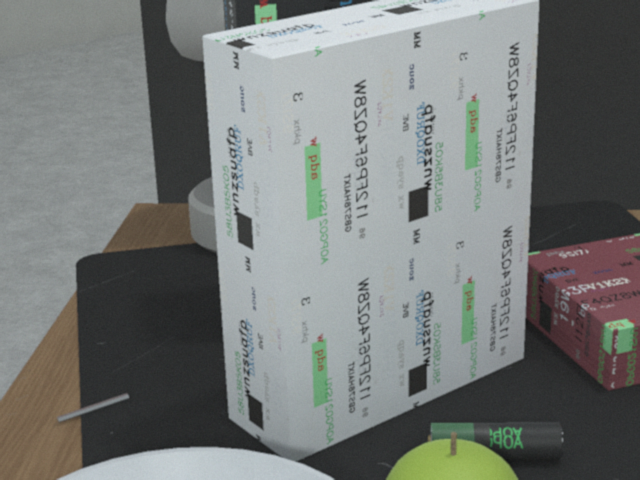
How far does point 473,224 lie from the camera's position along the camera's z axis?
2.069 ft

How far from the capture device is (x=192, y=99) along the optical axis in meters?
1.02

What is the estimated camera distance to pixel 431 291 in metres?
0.63

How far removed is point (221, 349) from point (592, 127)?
1.411ft

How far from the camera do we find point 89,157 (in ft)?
9.85

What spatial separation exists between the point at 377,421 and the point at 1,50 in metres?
3.58

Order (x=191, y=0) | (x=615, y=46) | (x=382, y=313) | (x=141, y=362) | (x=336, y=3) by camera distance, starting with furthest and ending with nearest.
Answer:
(x=615, y=46) → (x=191, y=0) → (x=141, y=362) → (x=336, y=3) → (x=382, y=313)

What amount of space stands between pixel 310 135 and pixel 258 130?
24 millimetres

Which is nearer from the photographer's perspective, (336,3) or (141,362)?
(336,3)

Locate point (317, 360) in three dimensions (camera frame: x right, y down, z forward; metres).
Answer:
(-0.001, 0.060, 0.590)

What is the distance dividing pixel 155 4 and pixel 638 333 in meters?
0.53

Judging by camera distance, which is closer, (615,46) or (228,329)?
(228,329)

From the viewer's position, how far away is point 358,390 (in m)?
0.61

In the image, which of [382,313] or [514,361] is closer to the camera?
[382,313]

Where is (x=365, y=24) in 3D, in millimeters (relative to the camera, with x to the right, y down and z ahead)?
(22, -103, 568)

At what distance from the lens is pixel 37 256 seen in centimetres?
244.1

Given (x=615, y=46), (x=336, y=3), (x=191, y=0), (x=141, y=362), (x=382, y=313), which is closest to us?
(x=382, y=313)

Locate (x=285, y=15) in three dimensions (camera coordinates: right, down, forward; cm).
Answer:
(-1.9, -12.3, 64.8)

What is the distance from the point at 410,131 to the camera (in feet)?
1.91

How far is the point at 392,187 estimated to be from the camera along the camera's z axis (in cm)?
58.6

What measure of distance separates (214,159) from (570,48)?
47.9cm

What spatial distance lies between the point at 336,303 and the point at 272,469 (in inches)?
3.67

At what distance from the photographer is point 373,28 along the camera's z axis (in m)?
0.56
